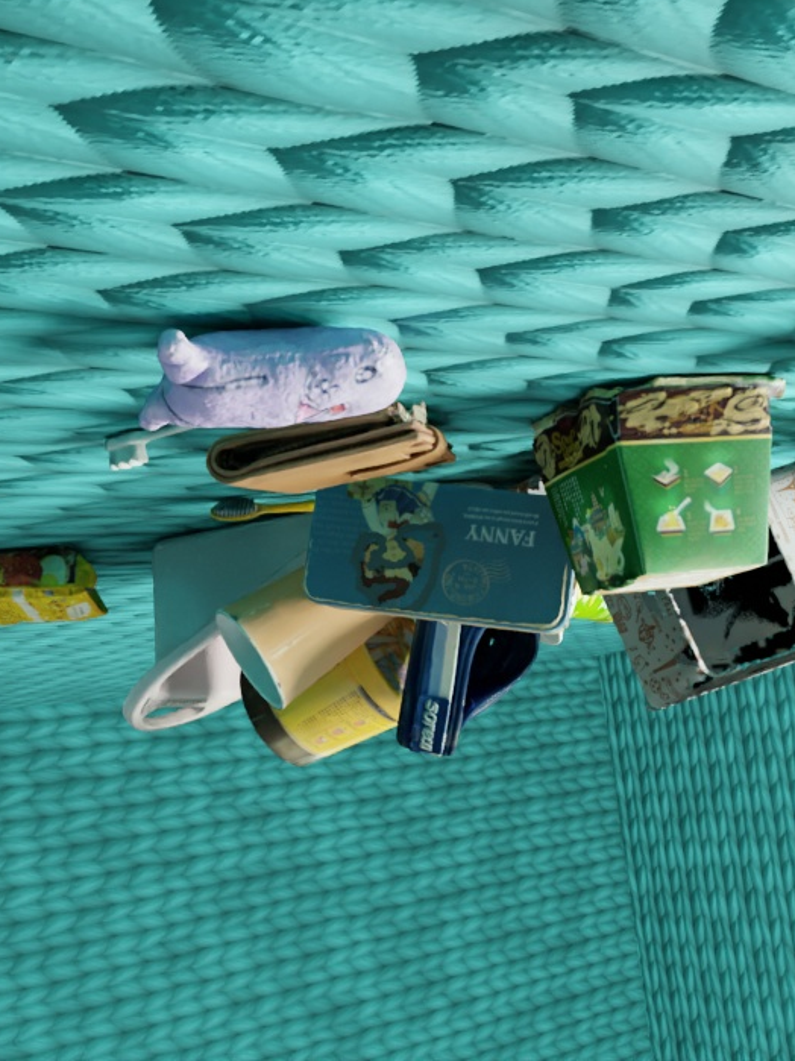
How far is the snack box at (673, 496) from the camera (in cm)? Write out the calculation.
Opposite edges: (533, 458), (771, 458)
Real size ≈ 13.4 cm
Apparent size = 771 - 533 = 238 px
Focal length ≈ 1390 px
Depth = focal length · real size / apparent size = 1390 · 13.4 / 238 = 78.3 cm
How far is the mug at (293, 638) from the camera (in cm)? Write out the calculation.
Opposite edges: (276, 707), (388, 615)
Real size ≈ 9.9 cm
Apparent size = √((388 - 276)² + (707 - 615)²) = 145 px
Depth = focal length · real size / apparent size = 1390 · 9.9 / 145 = 94.9 cm
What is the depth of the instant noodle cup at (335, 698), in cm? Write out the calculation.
Opposite edges: (242, 702), (413, 633)
Real size ≈ 13.8 cm
Apparent size = √((413 - 242)² + (702 - 633)²) = 184 px
Depth = focal length · real size / apparent size = 1390 · 13.8 / 184 = 104.2 cm
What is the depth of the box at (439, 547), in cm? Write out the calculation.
Opposite edges: (308, 537), (572, 569)
Real size ≈ 16.8 cm
Apparent size = √((572 - 308)² + (569 - 537)²) = 266 px
Depth = focal length · real size / apparent size = 1390 · 16.8 / 266 = 87.8 cm
